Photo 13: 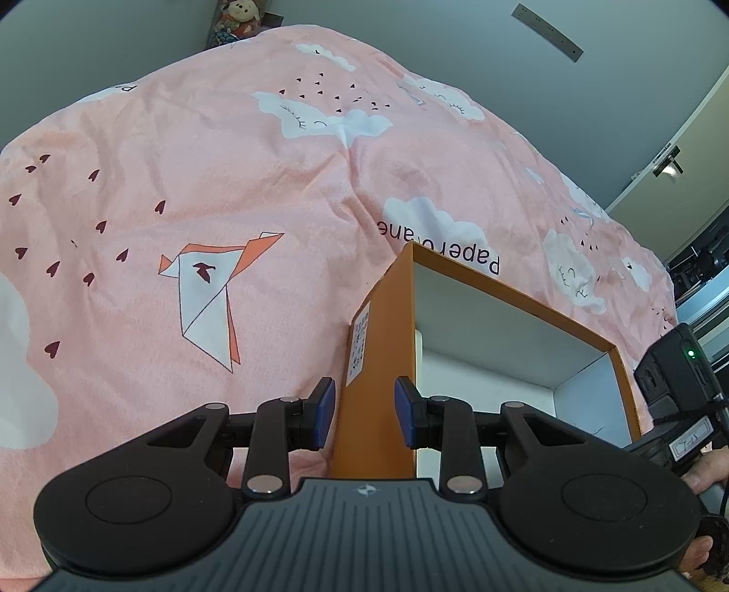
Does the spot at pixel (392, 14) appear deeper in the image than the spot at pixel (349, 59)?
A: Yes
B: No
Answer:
A
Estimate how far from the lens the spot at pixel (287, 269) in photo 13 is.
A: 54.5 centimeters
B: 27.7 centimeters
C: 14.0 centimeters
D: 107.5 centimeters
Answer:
B
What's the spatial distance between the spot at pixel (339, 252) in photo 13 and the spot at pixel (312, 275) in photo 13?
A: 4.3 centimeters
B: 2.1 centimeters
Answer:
A
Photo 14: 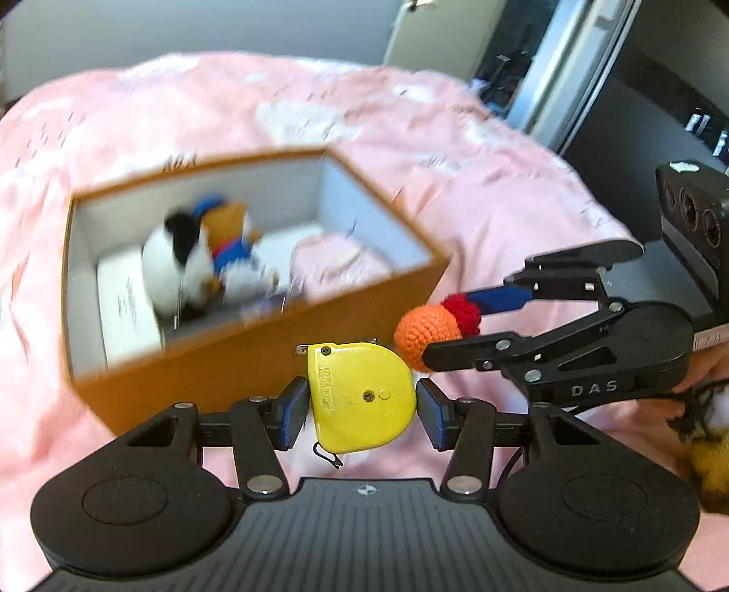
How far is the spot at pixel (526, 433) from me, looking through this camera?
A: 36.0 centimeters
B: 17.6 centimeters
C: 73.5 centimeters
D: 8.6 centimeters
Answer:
D
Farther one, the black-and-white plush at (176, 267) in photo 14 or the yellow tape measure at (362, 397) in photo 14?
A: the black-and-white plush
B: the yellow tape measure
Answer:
A
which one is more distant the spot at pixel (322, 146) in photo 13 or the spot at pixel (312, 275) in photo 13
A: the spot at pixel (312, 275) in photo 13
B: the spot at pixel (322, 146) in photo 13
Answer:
B
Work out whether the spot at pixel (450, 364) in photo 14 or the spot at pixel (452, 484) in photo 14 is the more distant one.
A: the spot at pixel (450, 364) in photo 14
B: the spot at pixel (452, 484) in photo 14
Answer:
A
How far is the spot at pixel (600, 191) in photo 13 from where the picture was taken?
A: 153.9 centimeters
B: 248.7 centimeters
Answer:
A
